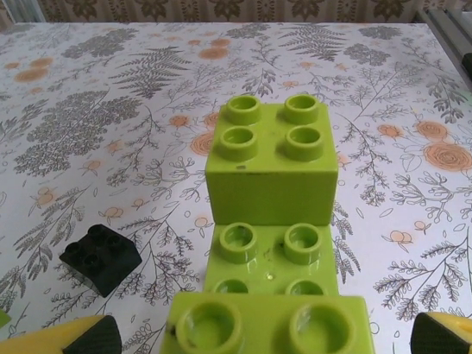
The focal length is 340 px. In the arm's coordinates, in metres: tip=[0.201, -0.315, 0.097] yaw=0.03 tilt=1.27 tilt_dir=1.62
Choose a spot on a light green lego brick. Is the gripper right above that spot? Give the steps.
Light green lego brick: at (239, 353)
Where the gripper would land: (264, 329)
Offset right in the picture ≈ -0.004 m
Offset up in the picture ≈ -0.017 m
Picture right, in the arm's axes = (cos(yaw), sin(yaw)) = (cos(0.03), sin(0.03)) = (1.000, 0.030)
Picture up, in the arm's axes = (-sin(yaw), cos(yaw)) = (-0.030, 1.000)
Move = offset right · picture right + offset up · picture up = -0.004 · (1.000, 0.030) + (-0.017) · (-0.030, 1.000) = (-0.003, -0.017) m
New position = tip + move = (0.201, -0.315) + (-0.003, -0.017) = (0.198, -0.332) m
Distance to move = √((-0.003)² + (-0.017)²) = 0.017 m
Lined up (within 0.02 m)? 0.017 < 0.02, so yes
